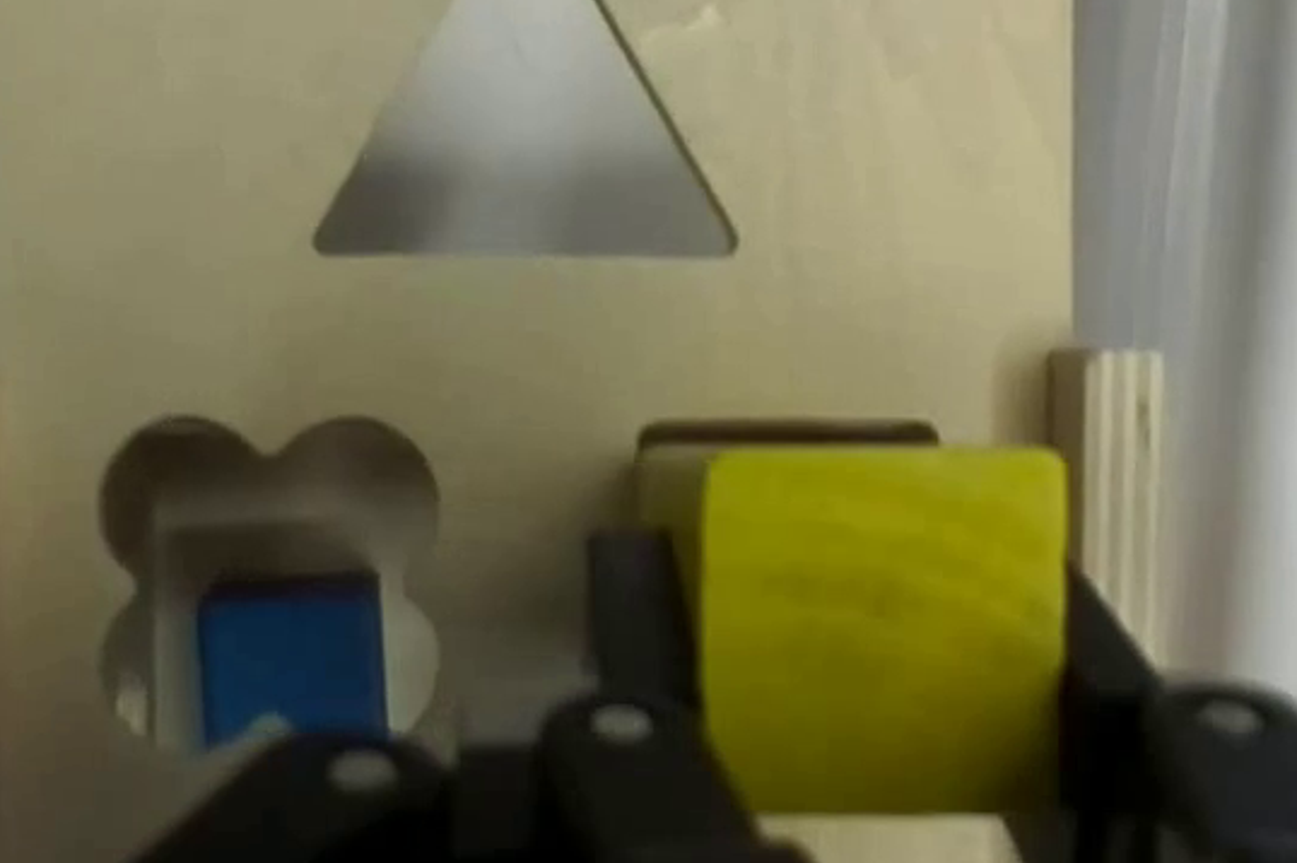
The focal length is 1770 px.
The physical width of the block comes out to 30 millimeters.
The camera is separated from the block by 143 millimeters.
